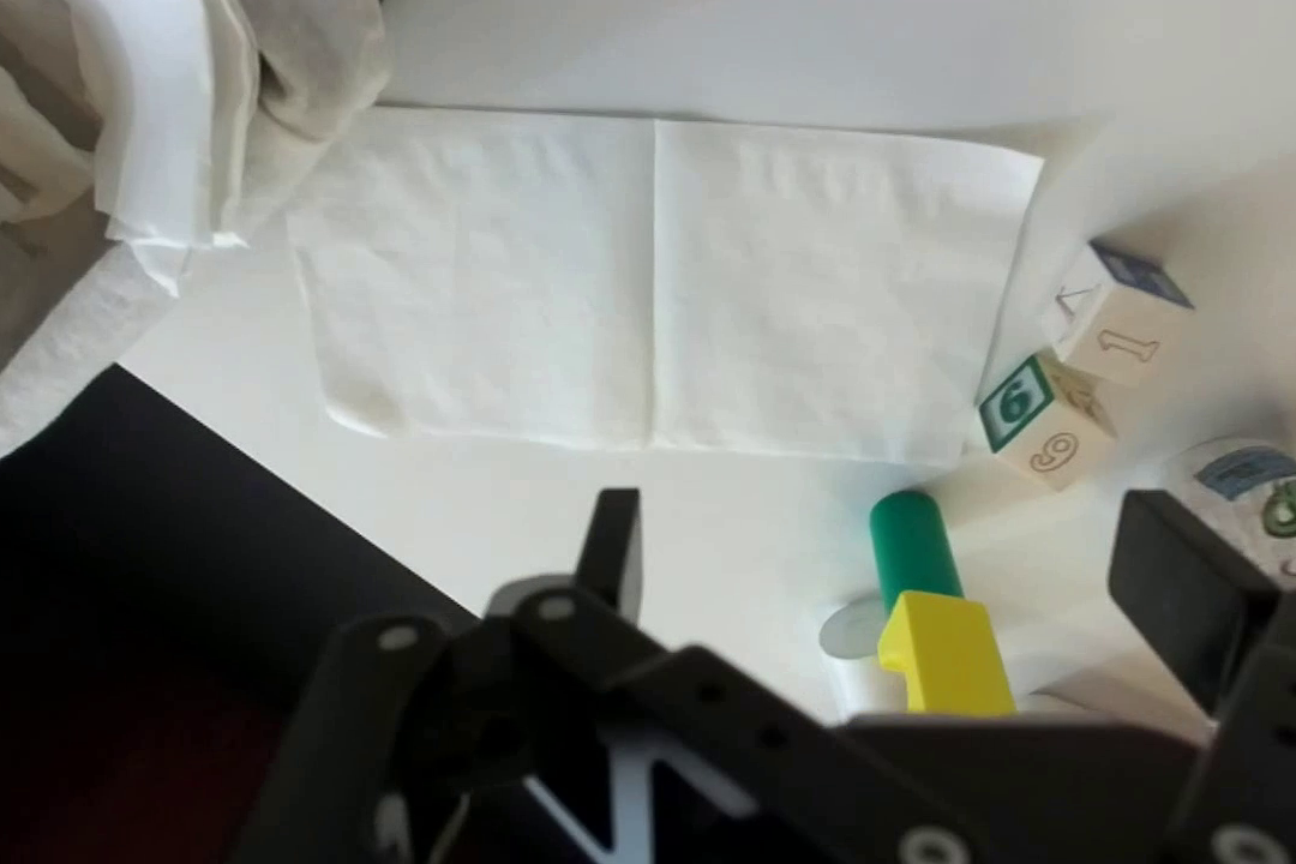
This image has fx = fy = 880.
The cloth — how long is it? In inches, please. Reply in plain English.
Based on the photo, the length of the cloth is estimated at 9.6 in.
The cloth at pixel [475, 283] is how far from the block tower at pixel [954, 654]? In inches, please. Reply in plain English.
The actual distance between the block tower and the cloth is close to 8.0 in.
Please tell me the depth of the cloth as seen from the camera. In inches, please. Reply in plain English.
In this image, the depth of the cloth is roughly 12.1 in.
